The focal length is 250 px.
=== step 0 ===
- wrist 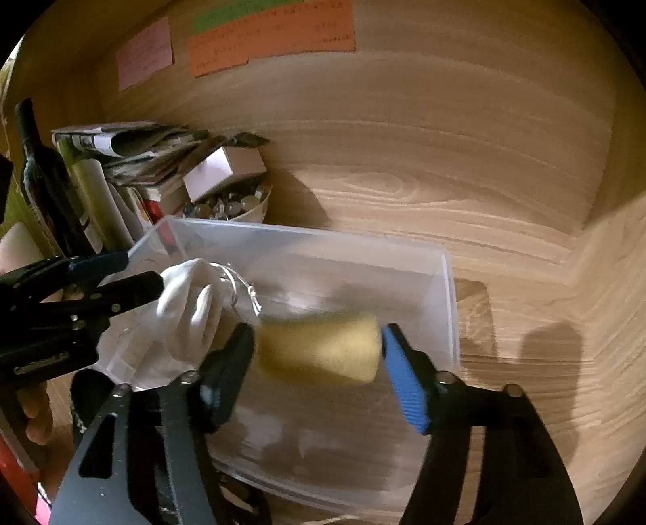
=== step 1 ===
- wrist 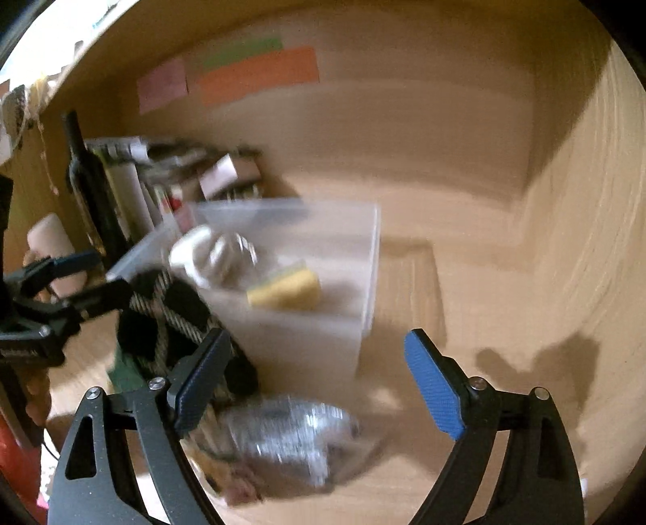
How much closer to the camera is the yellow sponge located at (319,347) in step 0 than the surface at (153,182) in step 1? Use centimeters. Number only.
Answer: 19.9
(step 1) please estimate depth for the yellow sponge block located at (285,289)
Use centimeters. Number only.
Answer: 21.5
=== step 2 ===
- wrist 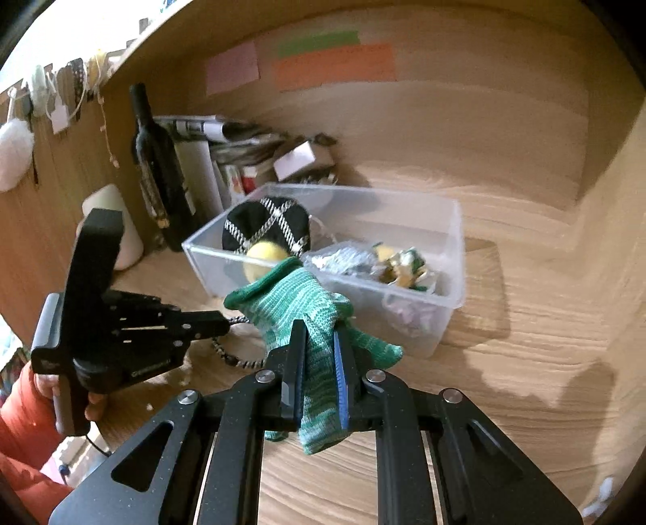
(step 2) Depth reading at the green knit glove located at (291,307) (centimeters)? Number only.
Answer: 12.4
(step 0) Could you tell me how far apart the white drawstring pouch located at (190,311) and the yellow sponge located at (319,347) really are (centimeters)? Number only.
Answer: 11.0
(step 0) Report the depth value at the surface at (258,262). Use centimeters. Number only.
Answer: 21.9
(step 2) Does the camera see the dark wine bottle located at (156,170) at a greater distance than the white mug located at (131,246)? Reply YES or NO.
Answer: NO.
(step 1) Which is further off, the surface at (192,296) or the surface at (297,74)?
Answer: surface at (297,74)
